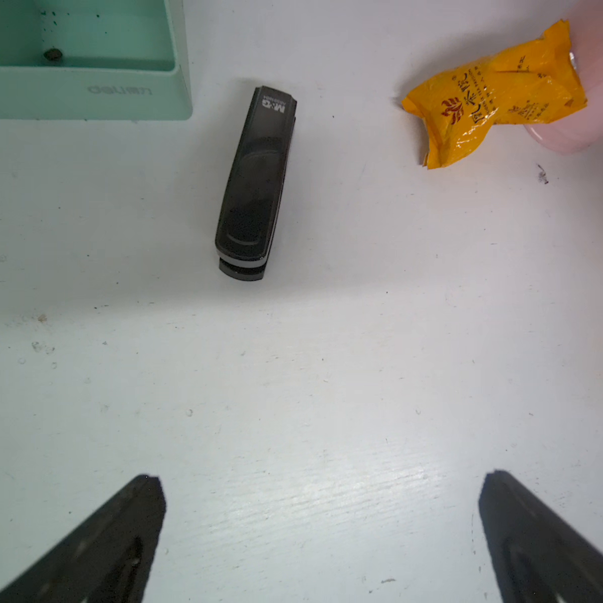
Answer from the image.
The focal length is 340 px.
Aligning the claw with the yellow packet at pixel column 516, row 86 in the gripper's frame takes 121 millimeters to the right and 103 millimeters up.
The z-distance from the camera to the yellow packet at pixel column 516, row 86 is 215 millimeters.
